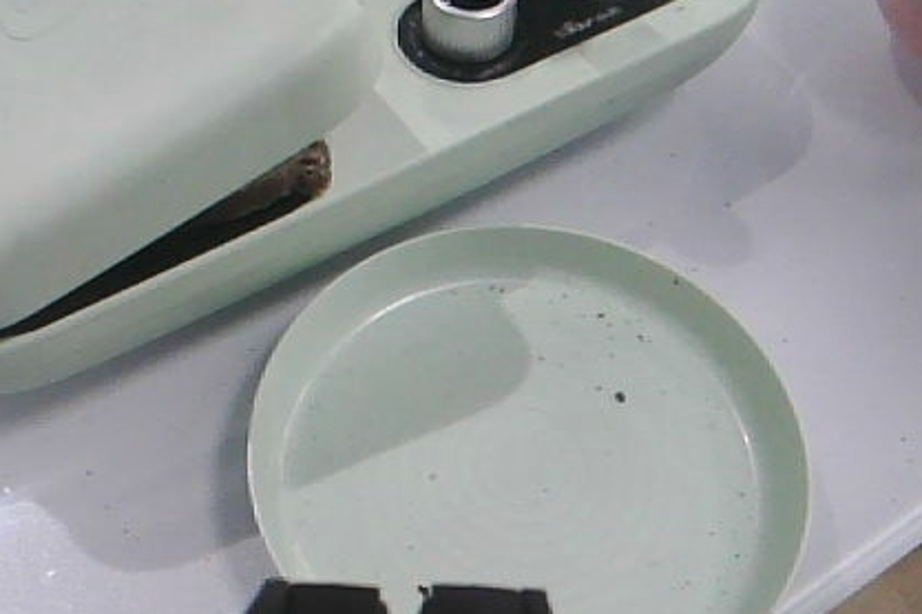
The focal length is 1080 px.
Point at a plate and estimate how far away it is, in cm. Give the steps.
Position in the image: (505, 405)
Endpoints: (267, 367), (801, 539)
Apparent span = √((801 − 267)² + (539 − 367)²) = 561 px
Real span ≈ 18.4 cm
Distance = focal length × real span ÷ apparent span = 1080 × 18.4 ÷ 561 = 35.4 cm
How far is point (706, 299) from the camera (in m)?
0.39
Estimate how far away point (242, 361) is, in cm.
39.5
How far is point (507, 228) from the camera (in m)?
0.40
